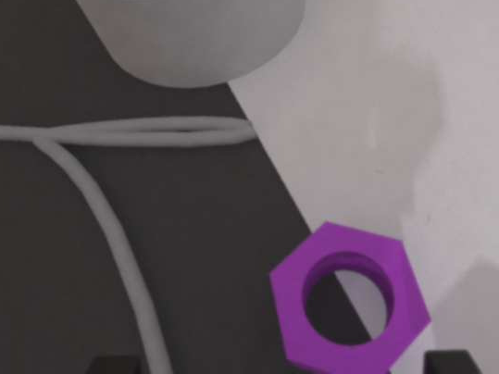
- Does the surface at (443, 233) appear on the right-hand side relative to the gripper?
= yes
- gap between jaw tips and the roll of tape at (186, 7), in centimetres? Just the number.
= 11.5
- What's the approach distance from the fingertips to the nut, in centimetres? Just the number.
= 2.9
- Tell me whether the nut is left or right of the end effector.
= right
- Please estimate the fingertips' distance from the surface at (448, 133). Use centimetres. Just the number.
= 10.4
- In the gripper frame, what's the up/down move from the current aim to the nut, in centimetres?
= up 1.1
